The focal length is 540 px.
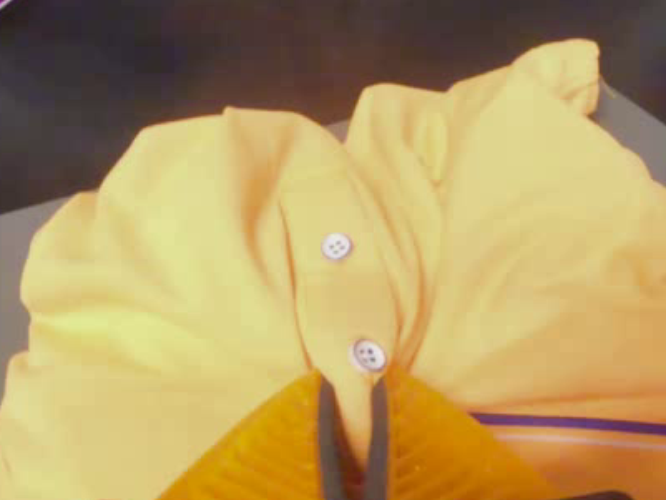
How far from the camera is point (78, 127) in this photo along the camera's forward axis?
491 millimetres

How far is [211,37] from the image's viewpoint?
43.9 centimetres

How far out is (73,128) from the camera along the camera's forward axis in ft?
1.614

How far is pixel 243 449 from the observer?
0.368 feet

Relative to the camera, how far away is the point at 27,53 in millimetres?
414

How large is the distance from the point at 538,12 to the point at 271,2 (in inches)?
10.80

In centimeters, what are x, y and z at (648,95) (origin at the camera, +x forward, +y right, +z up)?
(61.0, 42.2, 22.1)

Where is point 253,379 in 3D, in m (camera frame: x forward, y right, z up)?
(0.155, -0.023, -0.044)

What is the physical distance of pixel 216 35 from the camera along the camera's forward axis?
43.8cm

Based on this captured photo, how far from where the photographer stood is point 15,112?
18.17 inches

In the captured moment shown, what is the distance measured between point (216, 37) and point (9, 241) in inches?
11.33

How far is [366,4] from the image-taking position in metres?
0.437

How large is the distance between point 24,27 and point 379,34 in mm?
334

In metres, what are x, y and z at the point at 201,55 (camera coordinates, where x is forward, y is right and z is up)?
(0.453, -0.122, 0.197)

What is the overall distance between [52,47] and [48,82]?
0.043m

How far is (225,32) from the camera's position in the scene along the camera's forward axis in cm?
43.8
